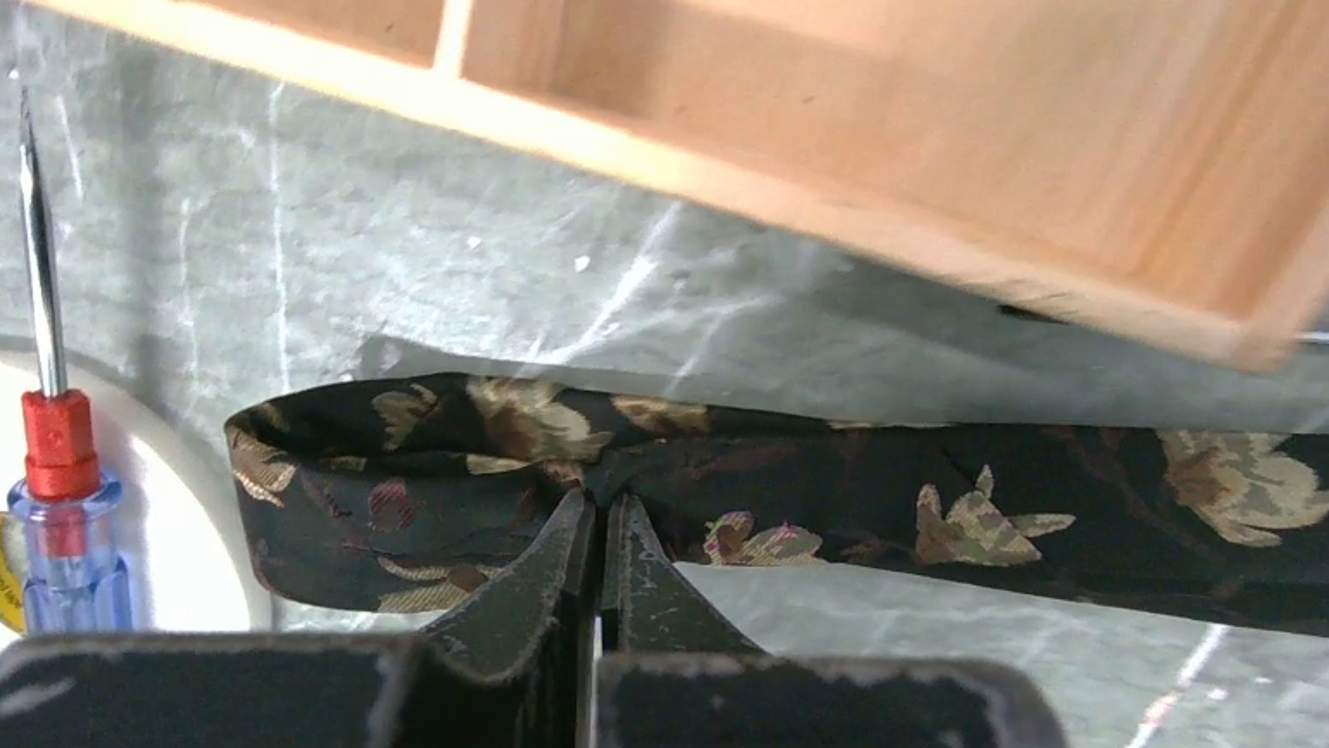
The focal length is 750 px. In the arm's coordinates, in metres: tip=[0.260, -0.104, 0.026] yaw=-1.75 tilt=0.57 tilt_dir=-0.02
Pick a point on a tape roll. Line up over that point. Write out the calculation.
Tape roll: pixel (180, 527)
Where the gripper would land: (620, 469)
Gap right in the image ≈ -0.106 m
Gap up in the image ≈ -0.018 m
Image right, in the arm's axes = (cos(yaw), sin(yaw)) = (cos(-1.75), sin(-1.75)) = (-0.178, -0.984)
Image up, in the arm's axes = (-sin(yaw), cos(yaw)) = (0.984, -0.178)
Move = gap right × image right + gap up × image up = -0.106 × (-0.178, -0.984) + (-0.018) × (0.984, -0.178) = (0.001, 0.108) m
New position = tip + move = (0.260, -0.104) + (0.001, 0.108) = (0.261, 0.004) m
Length of the move = √(0.001² + 0.108²) = 0.108 m
Lined up to begin with (within 0.02 m)? 0.108 ≥ 0.02, so no
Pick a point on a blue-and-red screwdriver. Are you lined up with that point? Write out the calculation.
Blue-and-red screwdriver: pixel (68, 493)
Where the gripper would land: (620, 469)
Gap right in the image ≈ -0.119 m
Gap up in the image ≈ -0.003 m
Image right, in the arm's axes = (cos(yaw), sin(yaw)) = (cos(-1.75), sin(-1.75)) = (-0.178, -0.984)
Image up, in the arm's axes = (-sin(yaw), cos(yaw)) = (0.984, -0.178)
Move = gap right × image right + gap up × image up = -0.119 × (-0.178, -0.984) + (-0.003) × (0.984, -0.178) = (0.018, 0.118) m
New position = tip + move = (0.260, -0.104) + (0.018, 0.118) = (0.278, 0.014) m
Length of the move = √(0.018² + 0.118²) = 0.119 m
Lined up (within 0.02 m)? 0.119 ≥ 0.02, so no
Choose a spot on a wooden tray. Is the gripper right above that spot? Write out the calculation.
Wooden tray: pixel (1095, 156)
Where the gripper would land: (620, 469)
Gap right in the image ≈ 0.085 m
Gap up in the image ≈ 0.068 m
Image right, in the arm's axes = (cos(yaw), sin(yaw)) = (cos(-1.75), sin(-1.75)) = (-0.178, -0.984)
Image up, in the arm's axes = (-sin(yaw), cos(yaw)) = (0.984, -0.178)
Move = gap right × image right + gap up × image up = 0.085 × (-0.178, -0.984) + 0.068 × (0.984, -0.178) = (0.052, -0.096) m
New position = tip + move = (0.260, -0.104) + (0.052, -0.096) = (0.312, -0.200) m
Length of the move = √(0.052² + (-0.096)²) = 0.109 m
Lined up (within 0.02 m)? 0.109 ≥ 0.02, so no
